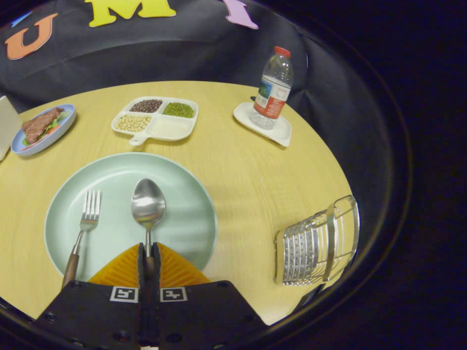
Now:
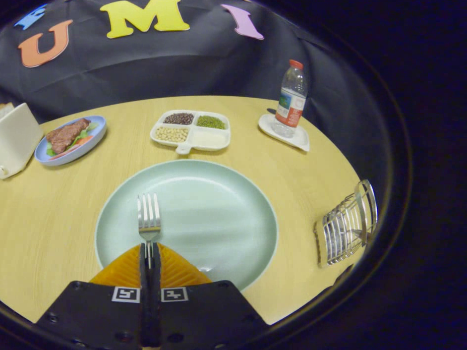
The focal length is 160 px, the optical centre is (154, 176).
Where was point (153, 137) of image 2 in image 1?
[113, 126]
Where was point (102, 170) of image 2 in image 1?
[63, 161]
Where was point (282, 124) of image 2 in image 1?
[261, 114]
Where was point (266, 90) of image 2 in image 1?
[255, 78]
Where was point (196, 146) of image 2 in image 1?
[153, 136]
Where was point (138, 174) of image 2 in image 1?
[85, 167]
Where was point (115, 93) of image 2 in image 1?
[95, 79]
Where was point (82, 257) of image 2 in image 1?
[40, 241]
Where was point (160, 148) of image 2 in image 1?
[120, 137]
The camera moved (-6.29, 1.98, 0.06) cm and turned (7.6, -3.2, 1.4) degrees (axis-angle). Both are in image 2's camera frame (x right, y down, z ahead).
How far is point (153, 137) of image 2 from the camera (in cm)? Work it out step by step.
Same point in image 1: (113, 126)
Lens distortion: too large to triangulate
Depth: about 31.2 cm
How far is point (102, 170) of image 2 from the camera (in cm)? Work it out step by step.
Same point in image 1: (63, 161)
Lens distortion: too large to triangulate
Depth: about 27.5 cm
